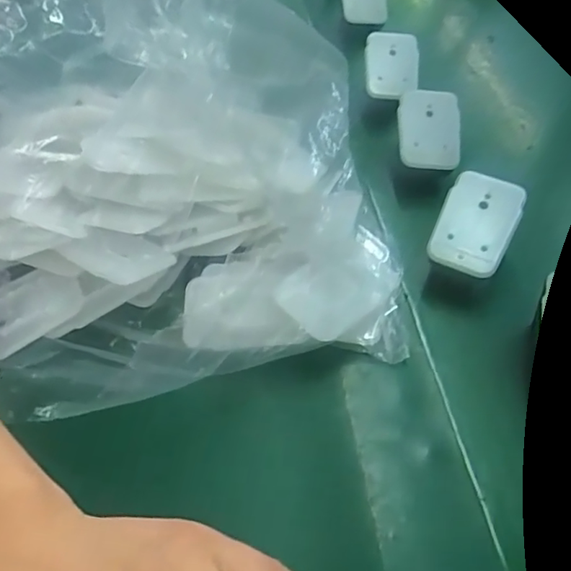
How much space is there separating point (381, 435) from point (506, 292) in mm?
122

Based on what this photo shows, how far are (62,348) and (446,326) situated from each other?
0.700ft

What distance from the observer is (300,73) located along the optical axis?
12.42 inches

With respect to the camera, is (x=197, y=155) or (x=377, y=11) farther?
(x=377, y=11)

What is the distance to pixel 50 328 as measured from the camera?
303 millimetres

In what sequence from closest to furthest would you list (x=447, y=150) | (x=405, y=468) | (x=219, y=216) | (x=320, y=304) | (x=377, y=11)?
1. (x=405, y=468)
2. (x=320, y=304)
3. (x=219, y=216)
4. (x=447, y=150)
5. (x=377, y=11)

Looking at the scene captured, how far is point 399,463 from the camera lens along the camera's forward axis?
0.864 feet

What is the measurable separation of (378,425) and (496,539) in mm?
71

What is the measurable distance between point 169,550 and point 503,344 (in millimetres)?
209

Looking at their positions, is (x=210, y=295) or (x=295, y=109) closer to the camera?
(x=210, y=295)

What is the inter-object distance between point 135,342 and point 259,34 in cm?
17.6

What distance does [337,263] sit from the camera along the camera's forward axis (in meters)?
0.298

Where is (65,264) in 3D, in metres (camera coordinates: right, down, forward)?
(-0.121, -0.011, 0.310)

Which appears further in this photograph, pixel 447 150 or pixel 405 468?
pixel 447 150

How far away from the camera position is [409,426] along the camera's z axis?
273 mm

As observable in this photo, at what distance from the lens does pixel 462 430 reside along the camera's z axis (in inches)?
11.25

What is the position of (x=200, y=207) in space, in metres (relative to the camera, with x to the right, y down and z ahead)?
(-0.050, -0.045, 0.327)

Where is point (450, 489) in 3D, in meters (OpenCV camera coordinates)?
(0.075, 0.093, 0.256)

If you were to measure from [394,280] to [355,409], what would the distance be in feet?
0.245

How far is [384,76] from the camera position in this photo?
0.444 meters

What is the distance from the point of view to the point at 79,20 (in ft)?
0.886

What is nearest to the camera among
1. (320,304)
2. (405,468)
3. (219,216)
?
(405,468)

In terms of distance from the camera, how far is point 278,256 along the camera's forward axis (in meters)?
0.313
